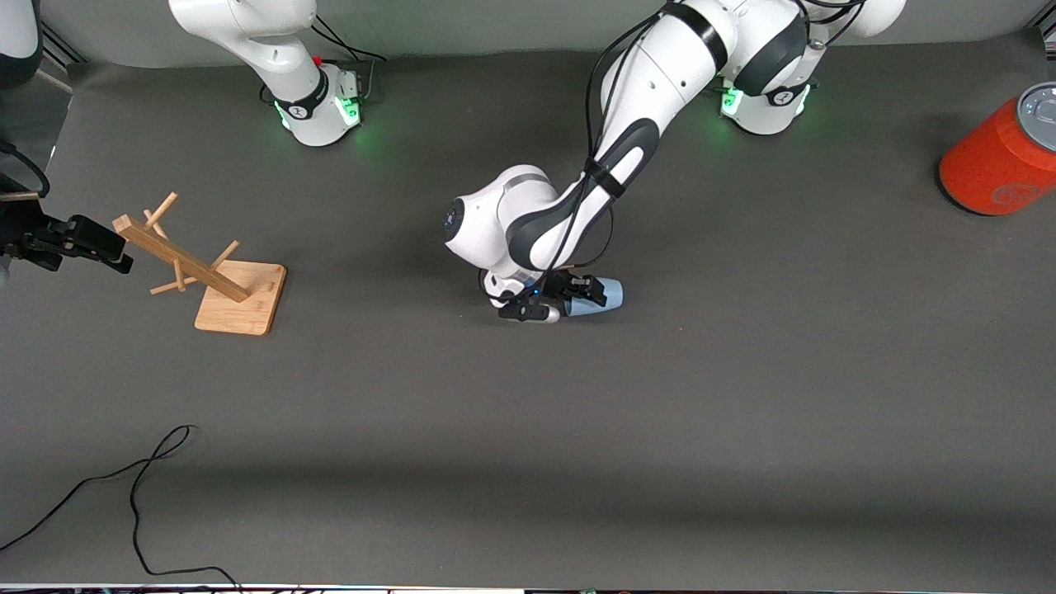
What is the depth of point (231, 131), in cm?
129.7
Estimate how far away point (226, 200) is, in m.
1.228
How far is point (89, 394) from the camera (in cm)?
108.5
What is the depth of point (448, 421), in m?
1.033
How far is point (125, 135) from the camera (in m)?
1.306
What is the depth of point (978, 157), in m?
1.074
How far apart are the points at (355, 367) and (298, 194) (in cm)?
44.1
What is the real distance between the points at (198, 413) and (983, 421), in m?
1.481
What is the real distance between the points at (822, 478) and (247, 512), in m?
1.046
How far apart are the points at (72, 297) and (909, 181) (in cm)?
183.1
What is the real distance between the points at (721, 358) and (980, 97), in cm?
90.1
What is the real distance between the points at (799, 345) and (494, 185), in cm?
68.7
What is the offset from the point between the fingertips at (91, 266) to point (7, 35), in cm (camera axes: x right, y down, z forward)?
12.2, -16.9, -23.2
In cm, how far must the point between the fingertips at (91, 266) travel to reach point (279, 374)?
45.7
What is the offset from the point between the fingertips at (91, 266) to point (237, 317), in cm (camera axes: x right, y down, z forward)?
-6.4, 7.9, 44.9
